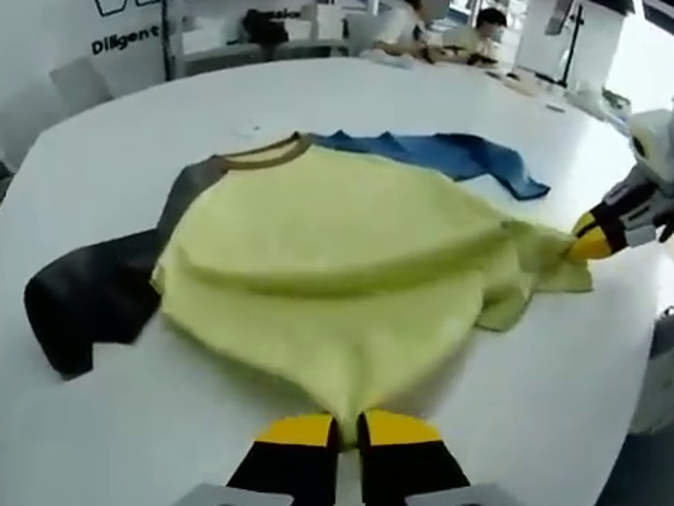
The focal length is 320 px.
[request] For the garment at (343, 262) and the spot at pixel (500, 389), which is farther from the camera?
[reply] The garment at (343, 262) is more distant.
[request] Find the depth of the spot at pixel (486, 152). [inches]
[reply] Around 17.2 inches.
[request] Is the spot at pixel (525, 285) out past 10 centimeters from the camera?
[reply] Yep
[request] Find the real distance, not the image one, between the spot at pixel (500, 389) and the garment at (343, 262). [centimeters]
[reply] I'd say 14.9 centimeters.
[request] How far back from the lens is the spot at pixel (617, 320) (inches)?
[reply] Looks like 9.2 inches.
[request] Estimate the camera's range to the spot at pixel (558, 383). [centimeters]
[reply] 18.7 centimeters, roughly.
